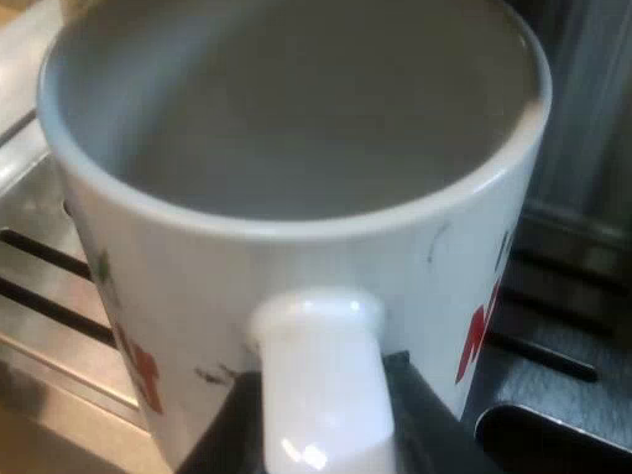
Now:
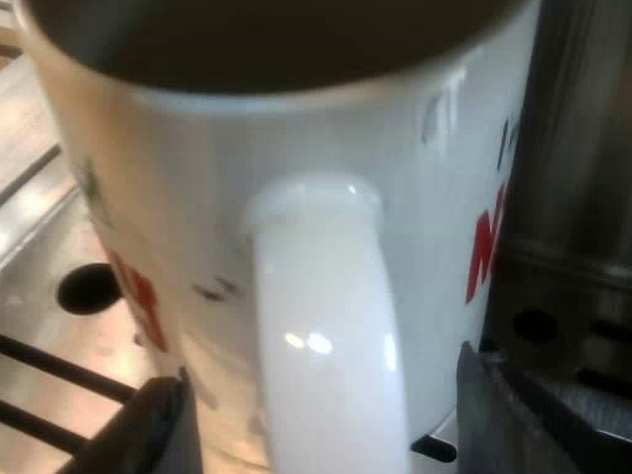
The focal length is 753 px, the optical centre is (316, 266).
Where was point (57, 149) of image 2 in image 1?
hidden
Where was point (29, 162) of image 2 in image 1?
hidden
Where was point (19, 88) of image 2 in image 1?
[40, 28]
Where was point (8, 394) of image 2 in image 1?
[21, 280]
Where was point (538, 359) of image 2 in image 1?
hidden
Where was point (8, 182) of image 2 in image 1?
[27, 108]
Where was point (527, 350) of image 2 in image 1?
hidden
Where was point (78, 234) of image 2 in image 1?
hidden
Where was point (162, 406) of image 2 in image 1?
on the gripper
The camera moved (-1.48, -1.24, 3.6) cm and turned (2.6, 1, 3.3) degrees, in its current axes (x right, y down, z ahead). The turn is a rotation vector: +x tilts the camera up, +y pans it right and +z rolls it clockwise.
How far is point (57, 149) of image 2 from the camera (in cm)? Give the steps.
Match in image 1: hidden, so can't triangulate
Estimated depth ≈ 26.4 cm
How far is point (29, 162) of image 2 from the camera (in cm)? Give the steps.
Match in image 1: hidden, so can't triangulate
Estimated depth ≈ 25.9 cm
